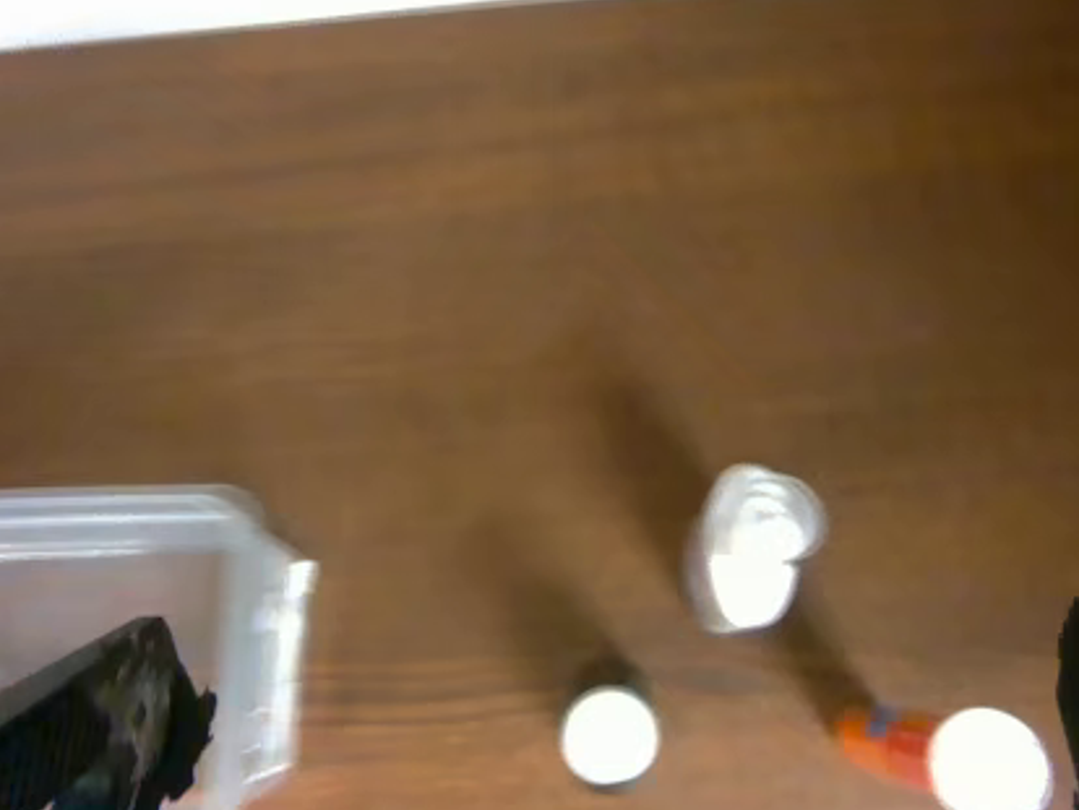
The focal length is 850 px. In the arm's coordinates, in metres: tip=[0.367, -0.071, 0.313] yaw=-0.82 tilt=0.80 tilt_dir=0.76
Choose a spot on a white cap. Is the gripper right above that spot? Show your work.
White cap: pixel (608, 730)
Spot straight below the gripper: (588, 675)
Error right in the image ~ 0.008 m
Error up in the image ~ -0.018 m
Image right, in the arm's axes = (cos(yaw), sin(yaw)) = (cos(-0.82), sin(-0.82)) = (0.682, -0.731)
Image up, in the arm's axes = (-sin(yaw), cos(yaw)) = (0.731, 0.682)
Move = error right * image right + error up * image up = 0.008 * (0.682, -0.731) + (-0.018) * (0.731, 0.682) = (-0.008, -0.018) m
Target = tip + move = (0.367, -0.071) + (-0.008, -0.018) = (0.359, -0.089) m
Distance to move = sqrt((-0.008)**2 + (-0.018)**2) = 0.01970 m
Lined up (within 0.02 m)? 0.01970 < 0.02, so yes
